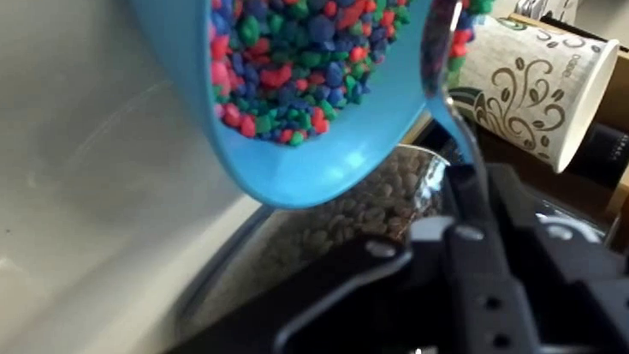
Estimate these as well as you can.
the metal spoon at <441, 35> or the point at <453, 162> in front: the metal spoon at <441, 35>
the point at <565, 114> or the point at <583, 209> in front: the point at <565, 114>
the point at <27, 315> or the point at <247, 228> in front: the point at <27, 315>
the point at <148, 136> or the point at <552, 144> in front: the point at <148, 136>
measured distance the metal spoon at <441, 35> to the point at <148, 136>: 12.2 centimetres
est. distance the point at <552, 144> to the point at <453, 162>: 8.1 centimetres
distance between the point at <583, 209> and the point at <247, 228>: 25.1 centimetres
